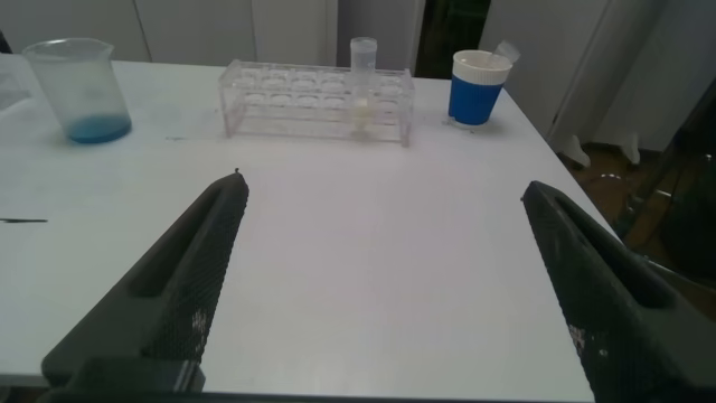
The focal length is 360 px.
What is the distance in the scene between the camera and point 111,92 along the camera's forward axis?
431 millimetres

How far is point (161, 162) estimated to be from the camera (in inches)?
16.55

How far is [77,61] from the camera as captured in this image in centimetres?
38.6

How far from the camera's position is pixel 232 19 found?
49.32 inches

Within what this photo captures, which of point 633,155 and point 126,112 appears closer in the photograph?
point 126,112

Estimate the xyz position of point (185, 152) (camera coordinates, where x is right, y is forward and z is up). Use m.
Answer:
(-0.206, 0.439, 0.064)

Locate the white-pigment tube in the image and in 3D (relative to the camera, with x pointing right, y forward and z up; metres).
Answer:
(364, 83), at (0.012, 0.460, 0.154)

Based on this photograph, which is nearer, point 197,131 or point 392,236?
point 392,236

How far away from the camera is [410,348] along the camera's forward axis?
265 mm

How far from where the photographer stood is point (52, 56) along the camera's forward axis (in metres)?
0.385

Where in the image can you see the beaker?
(77, 91)

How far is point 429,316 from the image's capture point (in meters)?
0.286

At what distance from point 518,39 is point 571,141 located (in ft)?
1.942

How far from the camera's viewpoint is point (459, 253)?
1.103 feet

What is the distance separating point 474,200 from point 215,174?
0.291m

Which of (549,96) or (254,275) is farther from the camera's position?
(549,96)

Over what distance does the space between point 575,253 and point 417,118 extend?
1.538ft

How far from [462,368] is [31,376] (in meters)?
0.289

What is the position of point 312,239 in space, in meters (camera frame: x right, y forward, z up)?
(-0.040, 0.342, -0.031)
